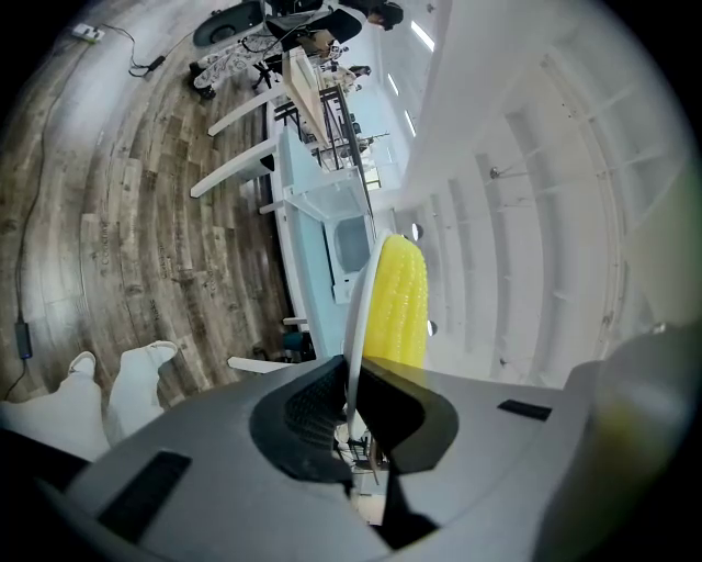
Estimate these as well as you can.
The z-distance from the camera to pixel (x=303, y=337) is 59.5 inches.
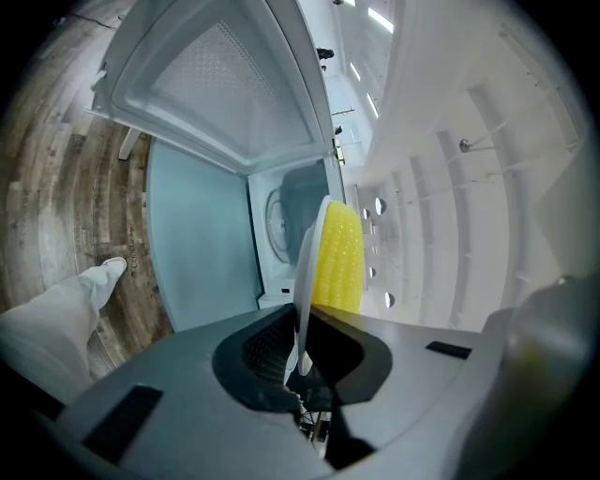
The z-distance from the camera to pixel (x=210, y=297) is 9.1 inches.
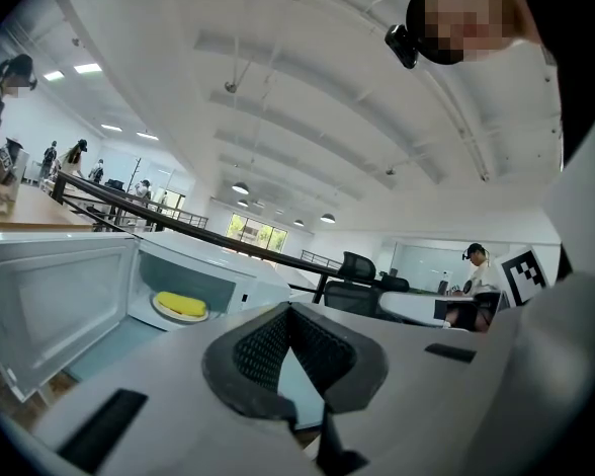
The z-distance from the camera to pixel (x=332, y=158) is 154.3 inches.
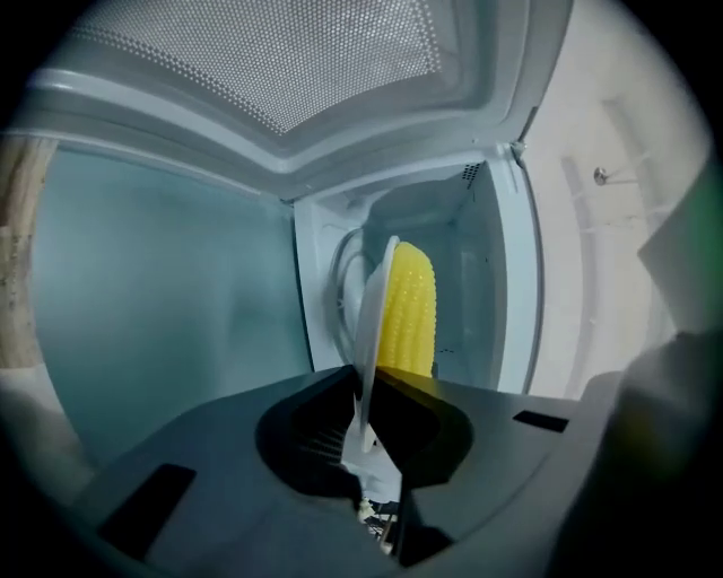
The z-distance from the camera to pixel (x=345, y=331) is 8.1 inches.
